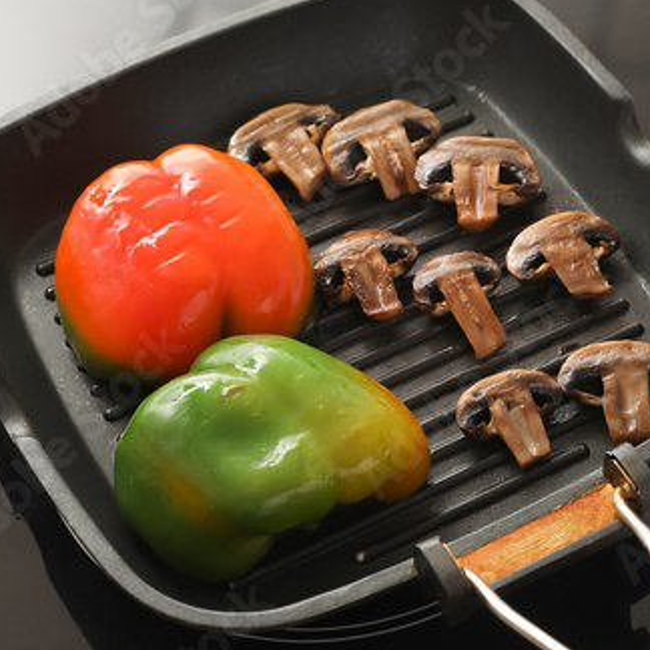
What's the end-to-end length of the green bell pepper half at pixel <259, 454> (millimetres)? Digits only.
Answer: 100
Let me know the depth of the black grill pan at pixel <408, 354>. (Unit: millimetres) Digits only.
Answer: 972
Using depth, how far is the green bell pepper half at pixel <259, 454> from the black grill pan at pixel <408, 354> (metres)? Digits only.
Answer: 0.106
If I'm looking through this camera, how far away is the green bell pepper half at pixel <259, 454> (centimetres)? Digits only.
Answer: 87.9
